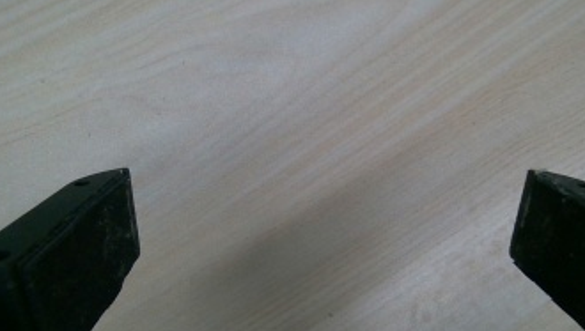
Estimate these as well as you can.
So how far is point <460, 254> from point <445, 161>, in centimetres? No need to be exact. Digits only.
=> 4
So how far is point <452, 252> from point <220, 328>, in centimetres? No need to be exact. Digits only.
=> 9
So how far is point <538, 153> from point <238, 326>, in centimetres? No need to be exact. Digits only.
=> 13
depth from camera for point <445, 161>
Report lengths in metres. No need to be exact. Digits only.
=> 0.15
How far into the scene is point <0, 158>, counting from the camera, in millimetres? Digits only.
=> 137
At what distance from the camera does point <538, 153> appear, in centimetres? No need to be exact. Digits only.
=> 15
